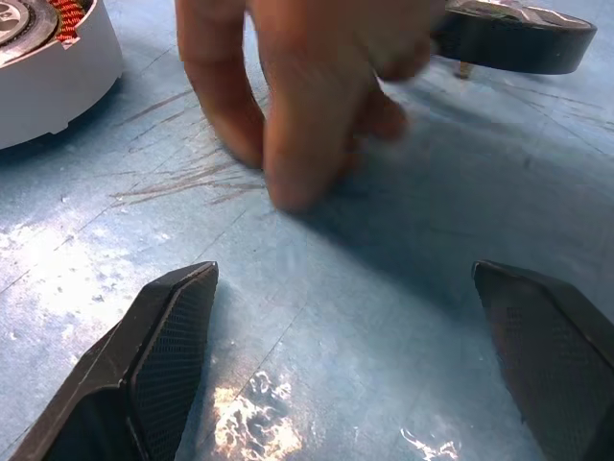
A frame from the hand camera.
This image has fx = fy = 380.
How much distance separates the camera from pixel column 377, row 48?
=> Approx. 7.5 cm
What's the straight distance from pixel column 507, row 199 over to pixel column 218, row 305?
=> Approx. 10.7 cm
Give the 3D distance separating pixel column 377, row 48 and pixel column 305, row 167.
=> Approx. 3.6 cm
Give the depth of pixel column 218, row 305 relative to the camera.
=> Approx. 10.9 cm
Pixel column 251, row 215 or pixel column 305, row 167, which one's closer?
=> Pixel column 305, row 167
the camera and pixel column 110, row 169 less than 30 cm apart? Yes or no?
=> Yes
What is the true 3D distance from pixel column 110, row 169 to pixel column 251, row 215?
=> Approx. 5.6 cm
